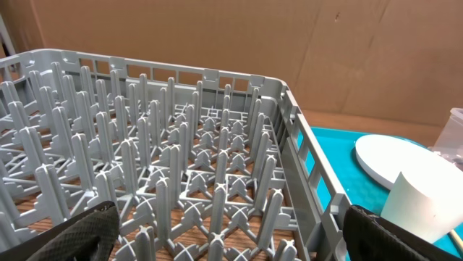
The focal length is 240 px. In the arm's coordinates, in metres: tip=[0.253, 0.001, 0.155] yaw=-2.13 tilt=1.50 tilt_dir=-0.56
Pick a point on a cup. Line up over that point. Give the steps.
Cup: at (427, 203)
Spot straight below the gripper: below the picture
Gap right in the picture ≈ 0.216 m
Gap up in the picture ≈ 0.108 m
Picture right, in the arm's axes = (cos(yaw), sin(yaw)) = (cos(-2.13), sin(-2.13)) = (-0.531, -0.848)
Picture up, in the arm's axes = (-sin(yaw), cos(yaw)) = (0.848, -0.531)
Move = gap right * picture right + gap up * picture up = 0.216 * (-0.531, -0.848) + 0.108 * (0.848, -0.531) = (-0.023, -0.241) m
Goal = tip + move = (0.253, 0.001) + (-0.023, -0.241) = (0.230, -0.240) m
Distance to move = sqrt((-0.023)^2 + (-0.241)^2) = 0.242 m
Lined up to begin with (within 0.02 m)? 0.242 >= 0.02, so no
